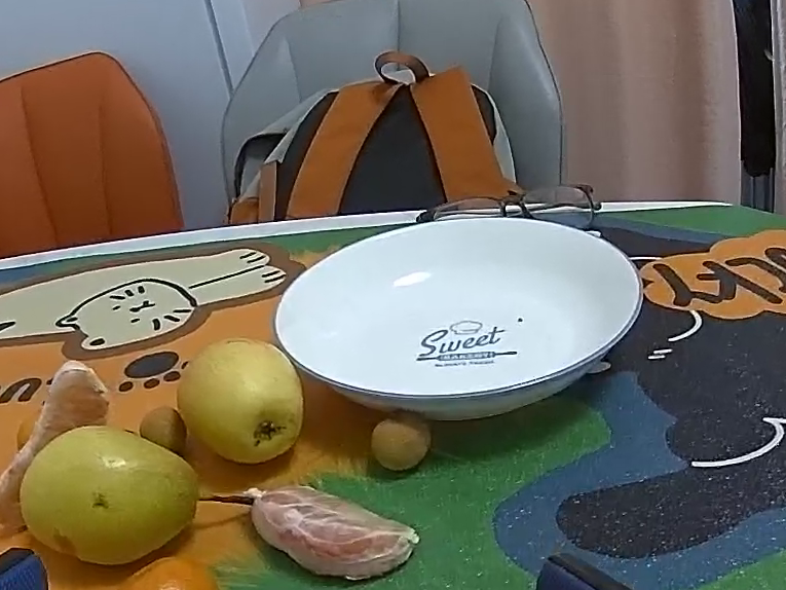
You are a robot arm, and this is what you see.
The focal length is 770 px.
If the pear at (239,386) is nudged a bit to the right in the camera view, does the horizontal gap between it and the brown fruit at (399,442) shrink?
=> yes
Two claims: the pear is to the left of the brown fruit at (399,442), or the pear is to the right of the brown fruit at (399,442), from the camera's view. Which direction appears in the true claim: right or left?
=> left
